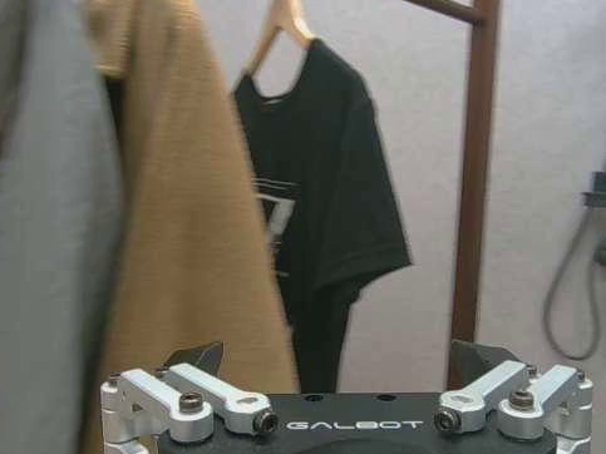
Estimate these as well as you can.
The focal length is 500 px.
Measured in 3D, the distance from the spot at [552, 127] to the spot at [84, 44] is 1.57 m.
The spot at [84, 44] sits 0.32 m from the camera.
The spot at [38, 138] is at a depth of 0.30 m.
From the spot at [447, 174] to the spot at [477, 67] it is 0.93 m.
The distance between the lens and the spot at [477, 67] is 0.86 m.
